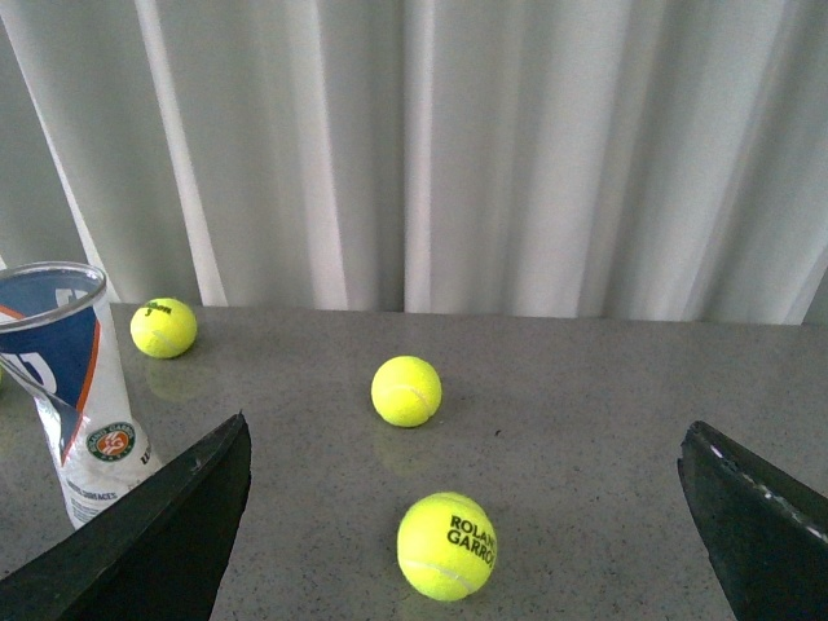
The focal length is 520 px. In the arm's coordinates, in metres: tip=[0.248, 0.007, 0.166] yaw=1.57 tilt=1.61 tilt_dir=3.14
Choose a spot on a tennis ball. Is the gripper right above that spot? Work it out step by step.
Tennis ball: pixel (446, 545)
Spot straight below the gripper: below the image
Error right in the image ≈ 0.006 m
Error up in the image ≈ 0.146 m
Image right, in the arm's axes = (cos(yaw), sin(yaw)) = (cos(1.57), sin(1.57)) = (0.001, 1.000)
Image up, in the arm's axes = (-sin(yaw), cos(yaw)) = (-1.000, 0.001)
Move = error right × image right + error up × image up = 0.006 × (0.001, 1.000) + 0.146 × (-1.000, 0.001) = (-0.146, 0.006) m
Goal = tip + move = (0.248, 0.007) + (-0.146, 0.006) = (0.102, 0.013) m
Length of the move = √((-0.146)² + 0.006²) = 0.146 m
Lined up (within 0.02 m)? 0.146 ≥ 0.02, so no
